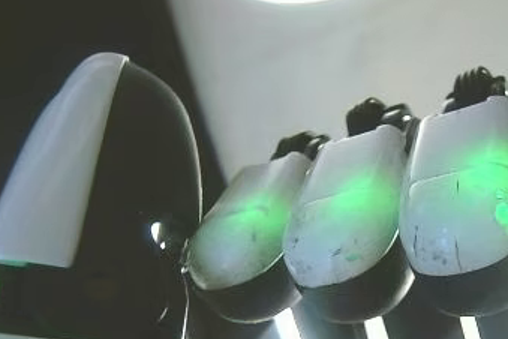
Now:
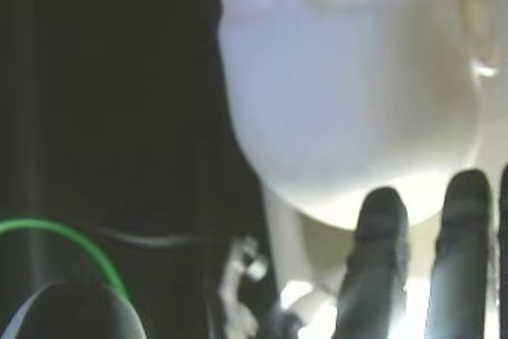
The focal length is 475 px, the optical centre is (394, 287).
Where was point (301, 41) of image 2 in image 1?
out of view
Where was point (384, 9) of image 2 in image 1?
out of view
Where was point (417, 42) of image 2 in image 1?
out of view
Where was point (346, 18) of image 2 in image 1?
out of view
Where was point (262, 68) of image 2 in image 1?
out of view
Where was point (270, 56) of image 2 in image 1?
out of view
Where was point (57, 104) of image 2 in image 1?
out of view
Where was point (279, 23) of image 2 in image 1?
out of view
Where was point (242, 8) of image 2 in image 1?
out of view
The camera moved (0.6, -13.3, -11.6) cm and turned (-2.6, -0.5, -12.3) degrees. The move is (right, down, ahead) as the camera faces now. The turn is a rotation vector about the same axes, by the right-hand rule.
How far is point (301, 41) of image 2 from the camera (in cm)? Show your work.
Same point in image 1: out of view, so can't triangulate
Depth ~ 23.6 cm
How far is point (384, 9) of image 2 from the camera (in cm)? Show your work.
Same point in image 1: out of view, so can't triangulate
Depth ~ 23.4 cm
